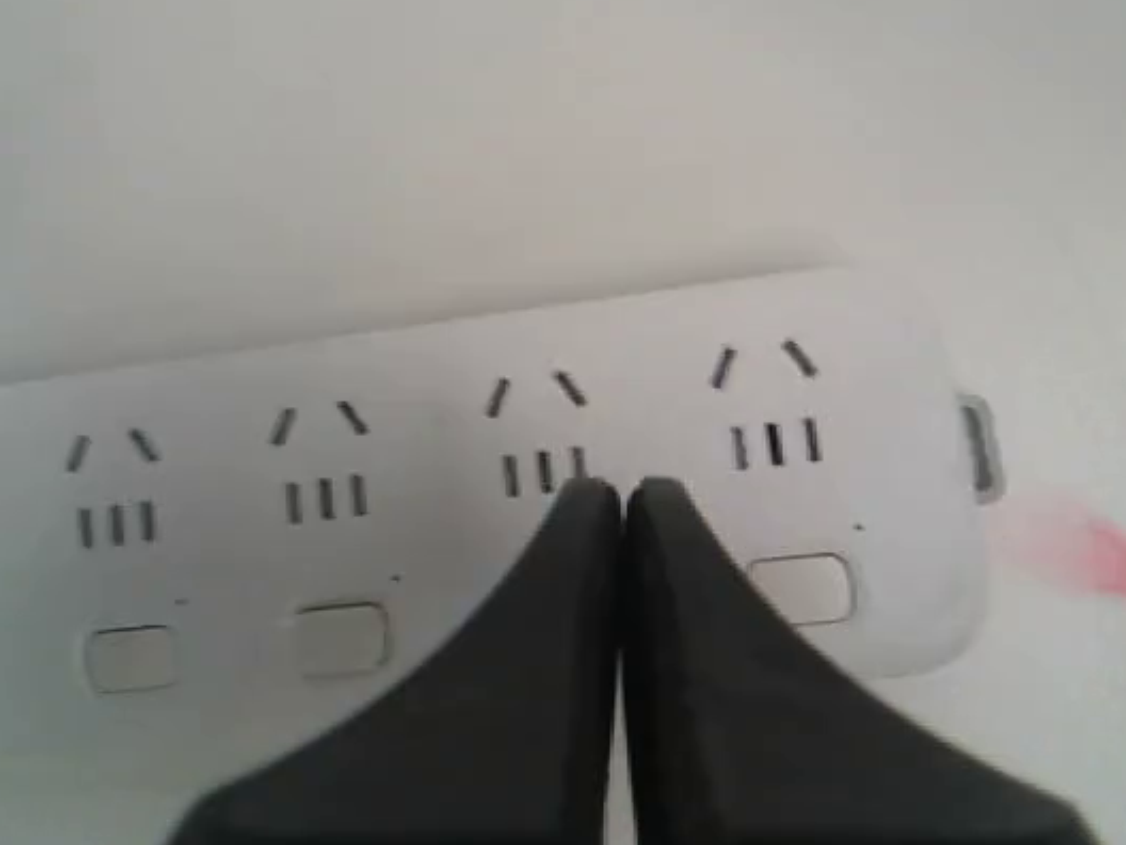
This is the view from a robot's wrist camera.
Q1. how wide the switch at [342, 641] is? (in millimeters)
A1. 17 millimetres

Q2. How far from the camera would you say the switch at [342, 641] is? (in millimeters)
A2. 194 millimetres

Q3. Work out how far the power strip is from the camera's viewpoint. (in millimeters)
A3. 200 millimetres

